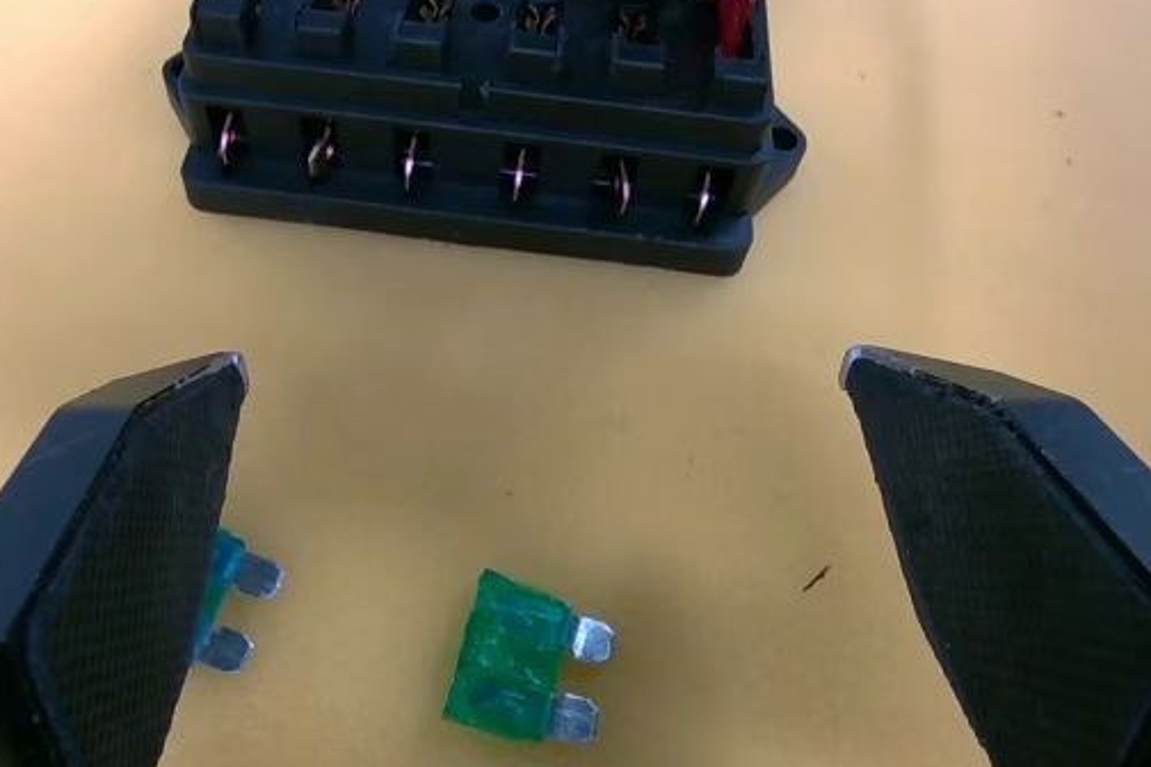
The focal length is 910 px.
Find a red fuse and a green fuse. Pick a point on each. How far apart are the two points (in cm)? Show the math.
Red fuse: at (738, 14), depth ≈ 13.2 cm
Green fuse: at (517, 663), depth ≈ 10.8 cm
Offset in the image plane ≈ 9.2 cm
Depth offset = 13.2 - 10.8 = 2.4 cm
Distance = √(offset in the image plane² + depth offset²) = √(9.2² + 2.4²) = 9.5 cm
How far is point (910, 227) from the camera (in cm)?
15.0
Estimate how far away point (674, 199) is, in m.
0.14
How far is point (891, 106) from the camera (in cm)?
16.6
